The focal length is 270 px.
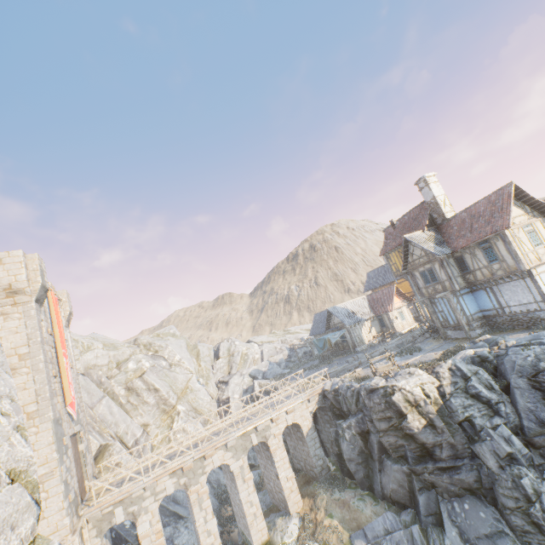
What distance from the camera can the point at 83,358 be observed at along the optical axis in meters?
29.7

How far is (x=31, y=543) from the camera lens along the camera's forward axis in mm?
7426

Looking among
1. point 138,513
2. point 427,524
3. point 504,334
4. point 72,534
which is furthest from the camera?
point 504,334

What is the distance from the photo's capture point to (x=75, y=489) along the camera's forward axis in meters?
15.1

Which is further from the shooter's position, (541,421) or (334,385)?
(334,385)

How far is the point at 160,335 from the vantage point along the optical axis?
43062 mm

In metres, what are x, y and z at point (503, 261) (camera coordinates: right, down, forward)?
(16.53, -0.82, 19.48)

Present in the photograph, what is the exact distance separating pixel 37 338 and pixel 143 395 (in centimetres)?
1996

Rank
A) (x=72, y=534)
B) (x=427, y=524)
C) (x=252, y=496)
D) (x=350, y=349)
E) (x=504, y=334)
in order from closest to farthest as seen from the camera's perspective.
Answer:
(x=72, y=534) < (x=427, y=524) < (x=252, y=496) < (x=504, y=334) < (x=350, y=349)

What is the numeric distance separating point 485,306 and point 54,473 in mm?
30468

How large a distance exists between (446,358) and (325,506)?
13110 millimetres

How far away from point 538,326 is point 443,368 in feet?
25.6

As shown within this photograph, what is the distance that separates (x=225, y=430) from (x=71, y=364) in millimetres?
12667

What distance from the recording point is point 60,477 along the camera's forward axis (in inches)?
531

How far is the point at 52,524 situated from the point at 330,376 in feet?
72.5

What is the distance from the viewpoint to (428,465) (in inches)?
615

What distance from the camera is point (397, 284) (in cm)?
4022

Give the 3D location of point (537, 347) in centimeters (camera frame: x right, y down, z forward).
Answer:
(1451, 412, 1491)

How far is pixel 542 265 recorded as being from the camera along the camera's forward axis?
1900 centimetres

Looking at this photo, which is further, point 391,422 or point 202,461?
point 202,461

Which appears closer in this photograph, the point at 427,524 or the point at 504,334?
the point at 427,524

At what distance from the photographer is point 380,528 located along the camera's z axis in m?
15.8

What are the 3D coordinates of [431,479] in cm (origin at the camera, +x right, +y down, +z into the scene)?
(904, 1175, 1551)
